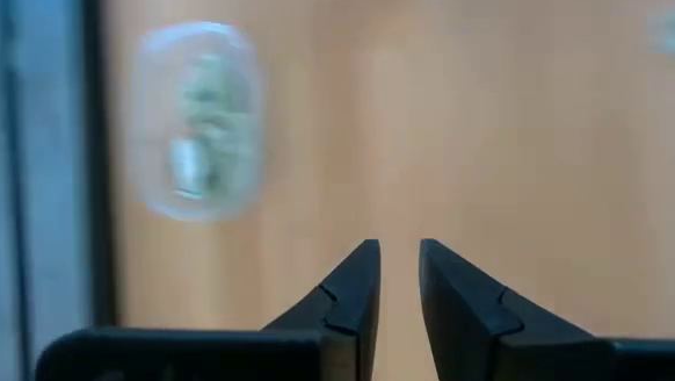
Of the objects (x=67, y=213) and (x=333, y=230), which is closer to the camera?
(x=333, y=230)

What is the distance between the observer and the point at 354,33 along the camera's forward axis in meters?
0.305

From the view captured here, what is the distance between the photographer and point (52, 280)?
0.380 m

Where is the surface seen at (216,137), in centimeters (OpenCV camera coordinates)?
(-10.9, -4.7, 34.2)

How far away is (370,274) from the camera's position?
81mm

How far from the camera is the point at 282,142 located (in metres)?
0.334

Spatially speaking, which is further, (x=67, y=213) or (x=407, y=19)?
(x=67, y=213)

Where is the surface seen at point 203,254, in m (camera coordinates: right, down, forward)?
(-0.121, 0.058, 0.344)

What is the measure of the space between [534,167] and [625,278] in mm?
103

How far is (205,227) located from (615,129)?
0.344 metres

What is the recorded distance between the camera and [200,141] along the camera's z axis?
0.346 metres

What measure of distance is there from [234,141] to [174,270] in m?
0.132

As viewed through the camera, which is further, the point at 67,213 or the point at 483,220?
the point at 67,213

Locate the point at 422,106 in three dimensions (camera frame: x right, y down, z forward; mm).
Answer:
(69, -68, 301)

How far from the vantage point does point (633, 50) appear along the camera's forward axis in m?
0.257

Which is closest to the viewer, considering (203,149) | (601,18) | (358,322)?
(358,322)

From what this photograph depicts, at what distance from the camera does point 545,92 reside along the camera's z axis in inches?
10.90

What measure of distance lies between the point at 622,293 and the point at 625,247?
0.033 metres

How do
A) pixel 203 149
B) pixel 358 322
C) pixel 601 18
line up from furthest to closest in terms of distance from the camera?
1. pixel 203 149
2. pixel 601 18
3. pixel 358 322

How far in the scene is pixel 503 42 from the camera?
278mm

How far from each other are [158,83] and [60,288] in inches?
8.84

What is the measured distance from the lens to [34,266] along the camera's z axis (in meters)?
0.387

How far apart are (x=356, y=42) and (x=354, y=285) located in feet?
0.886
